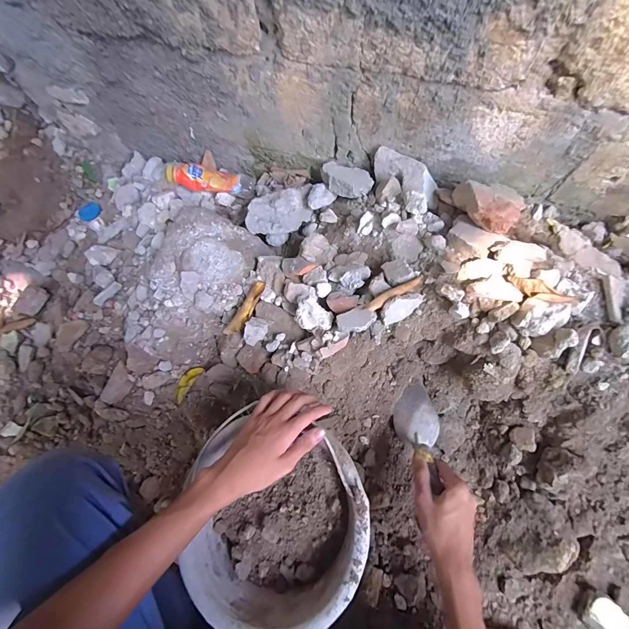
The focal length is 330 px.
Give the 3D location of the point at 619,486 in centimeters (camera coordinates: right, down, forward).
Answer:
(45.2, 25.5, 48.8)

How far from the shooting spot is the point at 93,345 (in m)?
0.680

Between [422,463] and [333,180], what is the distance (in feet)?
1.717

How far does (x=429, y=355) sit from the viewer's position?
1.813ft

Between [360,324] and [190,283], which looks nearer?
[360,324]

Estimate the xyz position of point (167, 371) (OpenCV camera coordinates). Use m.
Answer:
(-0.286, 0.111, 0.641)

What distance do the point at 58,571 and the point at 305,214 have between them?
0.644m

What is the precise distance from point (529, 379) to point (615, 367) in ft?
0.330

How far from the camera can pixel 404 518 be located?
527mm

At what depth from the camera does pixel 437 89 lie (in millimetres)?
489

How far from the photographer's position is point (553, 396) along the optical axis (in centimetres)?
48.4

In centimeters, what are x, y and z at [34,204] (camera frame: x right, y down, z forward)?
(-70.0, -27.5, 82.2)

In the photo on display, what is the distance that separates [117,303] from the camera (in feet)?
2.229

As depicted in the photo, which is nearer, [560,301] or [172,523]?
[172,523]

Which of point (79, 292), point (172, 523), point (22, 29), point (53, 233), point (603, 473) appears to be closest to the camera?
point (172, 523)

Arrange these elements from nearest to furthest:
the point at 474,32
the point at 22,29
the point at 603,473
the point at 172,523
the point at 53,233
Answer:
the point at 172,523
the point at 474,32
the point at 603,473
the point at 22,29
the point at 53,233

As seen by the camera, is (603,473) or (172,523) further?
(603,473)

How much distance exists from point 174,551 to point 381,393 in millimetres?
365

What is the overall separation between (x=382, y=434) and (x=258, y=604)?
0.961 feet

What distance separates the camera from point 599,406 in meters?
0.452

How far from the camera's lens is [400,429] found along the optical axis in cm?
56.3

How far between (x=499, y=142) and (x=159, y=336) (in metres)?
0.682

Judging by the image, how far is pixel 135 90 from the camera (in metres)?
0.628
